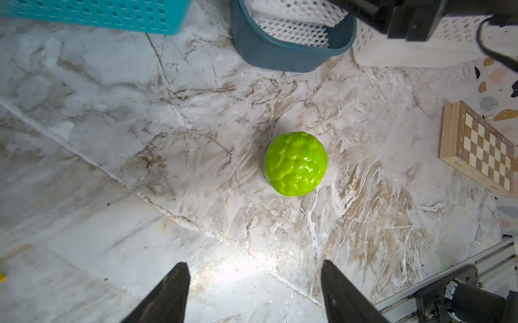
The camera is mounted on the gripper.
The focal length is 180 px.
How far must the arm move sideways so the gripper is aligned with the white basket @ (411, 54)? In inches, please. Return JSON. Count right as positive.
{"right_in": 9.3}
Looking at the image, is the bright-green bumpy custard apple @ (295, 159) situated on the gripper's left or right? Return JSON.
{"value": "right"}
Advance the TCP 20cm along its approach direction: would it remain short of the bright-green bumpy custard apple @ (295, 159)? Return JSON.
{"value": false}
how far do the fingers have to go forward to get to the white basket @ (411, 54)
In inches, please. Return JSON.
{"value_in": 10.2}
